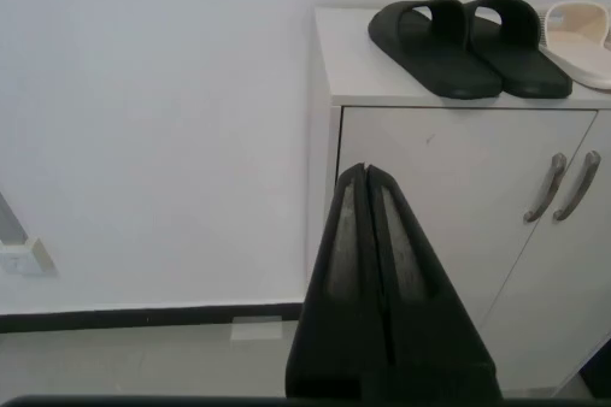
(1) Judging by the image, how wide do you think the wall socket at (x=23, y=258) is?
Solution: ~7.0 centimetres.
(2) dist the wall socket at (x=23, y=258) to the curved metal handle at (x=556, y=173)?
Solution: ~73.5 centimetres.
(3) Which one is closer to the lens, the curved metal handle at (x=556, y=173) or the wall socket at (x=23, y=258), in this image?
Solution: The curved metal handle.
